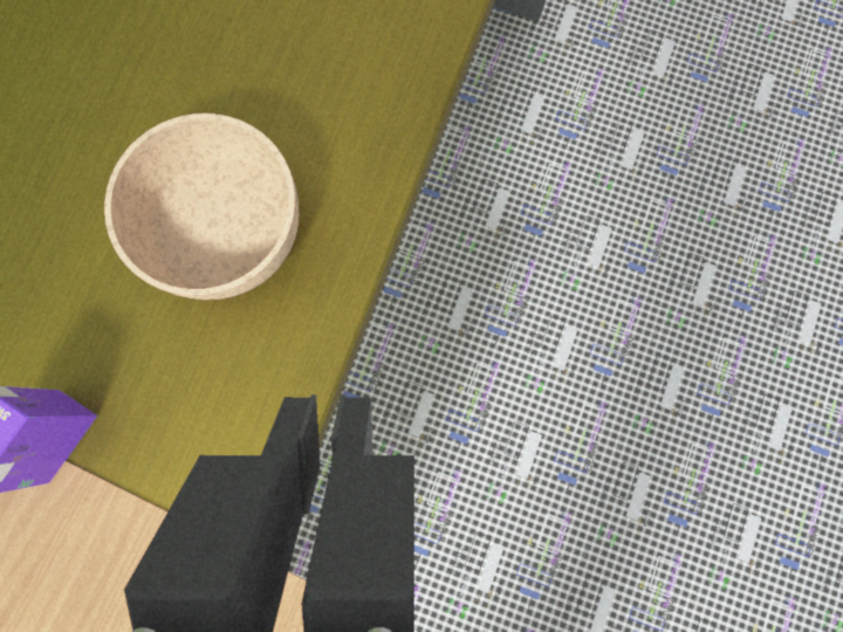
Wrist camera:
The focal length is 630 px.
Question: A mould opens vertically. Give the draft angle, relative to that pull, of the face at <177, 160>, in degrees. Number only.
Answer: 19

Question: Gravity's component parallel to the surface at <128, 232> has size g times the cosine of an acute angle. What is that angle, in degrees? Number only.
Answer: 7

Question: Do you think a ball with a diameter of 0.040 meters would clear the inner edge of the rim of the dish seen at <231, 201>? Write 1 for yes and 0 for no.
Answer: 1

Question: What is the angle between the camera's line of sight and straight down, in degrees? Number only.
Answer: 9

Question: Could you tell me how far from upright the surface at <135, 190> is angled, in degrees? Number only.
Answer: 10

